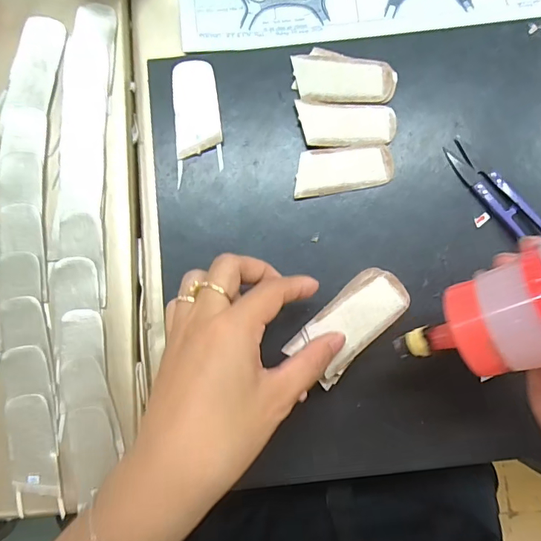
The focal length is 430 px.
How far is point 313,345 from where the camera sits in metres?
0.234

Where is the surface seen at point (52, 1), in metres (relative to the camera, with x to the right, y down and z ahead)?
(-0.168, -0.207, 0.334)

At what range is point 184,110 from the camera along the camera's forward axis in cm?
30.9

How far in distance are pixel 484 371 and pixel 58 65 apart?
351 millimetres

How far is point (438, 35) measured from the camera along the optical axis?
0.319m

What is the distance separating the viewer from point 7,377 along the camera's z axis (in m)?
0.303

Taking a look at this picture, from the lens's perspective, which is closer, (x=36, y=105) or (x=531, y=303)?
(x=531, y=303)

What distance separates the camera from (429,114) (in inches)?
12.14

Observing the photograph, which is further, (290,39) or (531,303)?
(290,39)

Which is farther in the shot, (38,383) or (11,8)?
(11,8)

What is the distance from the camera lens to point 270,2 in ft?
1.114

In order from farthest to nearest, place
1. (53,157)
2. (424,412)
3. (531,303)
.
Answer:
(53,157), (424,412), (531,303)

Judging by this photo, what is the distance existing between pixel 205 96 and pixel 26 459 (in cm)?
28.2

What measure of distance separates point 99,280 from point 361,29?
0.902 feet

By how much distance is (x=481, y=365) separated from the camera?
194mm

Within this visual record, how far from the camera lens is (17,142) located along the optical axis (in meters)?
0.319

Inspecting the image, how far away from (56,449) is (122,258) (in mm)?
140

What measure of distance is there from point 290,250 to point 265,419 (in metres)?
0.128

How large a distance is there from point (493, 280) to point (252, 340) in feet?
0.368

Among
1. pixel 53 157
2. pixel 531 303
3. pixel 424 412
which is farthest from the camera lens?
pixel 53 157

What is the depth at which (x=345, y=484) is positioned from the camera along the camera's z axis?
0.364 metres

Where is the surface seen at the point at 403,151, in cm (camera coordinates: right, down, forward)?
(9.4, -8.4, 30.6)

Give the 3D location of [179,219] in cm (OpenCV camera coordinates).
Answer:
(-6.3, -3.5, 30.2)
